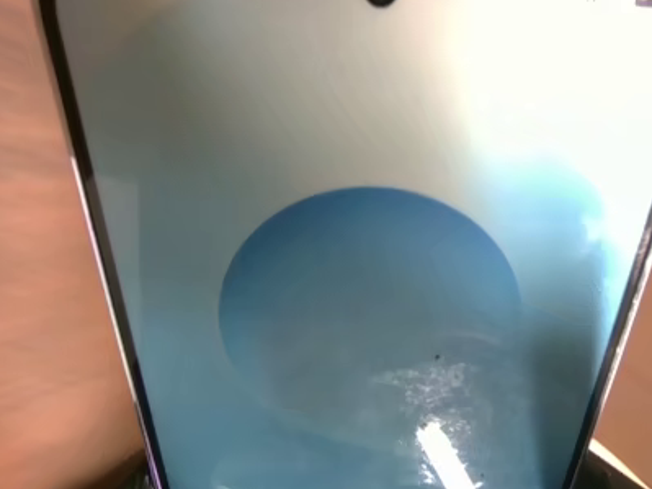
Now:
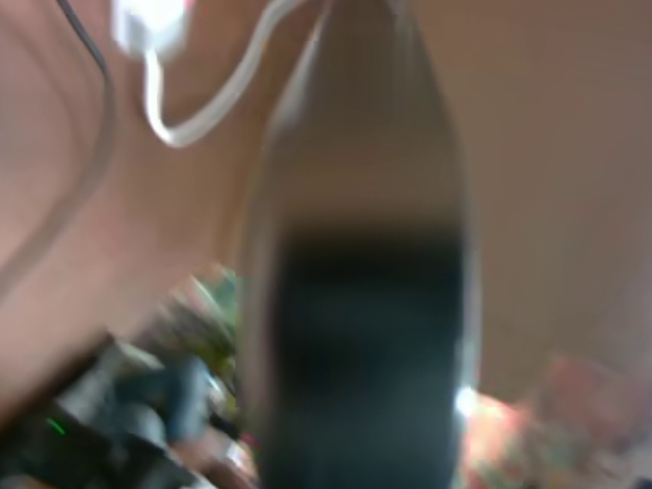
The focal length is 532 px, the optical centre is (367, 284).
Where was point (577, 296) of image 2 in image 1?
out of view
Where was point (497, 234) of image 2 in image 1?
out of view
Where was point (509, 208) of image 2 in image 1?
out of view
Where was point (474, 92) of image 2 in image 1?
out of view
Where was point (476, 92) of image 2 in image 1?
out of view
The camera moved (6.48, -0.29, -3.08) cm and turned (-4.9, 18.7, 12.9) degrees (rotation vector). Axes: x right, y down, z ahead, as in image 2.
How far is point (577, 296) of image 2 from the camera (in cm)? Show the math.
Match in image 1: out of view, so can't triangulate
Depth ≈ 93.2 cm
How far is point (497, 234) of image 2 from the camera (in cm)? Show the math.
Match in image 1: out of view, so can't triangulate
Depth ≈ 89.6 cm
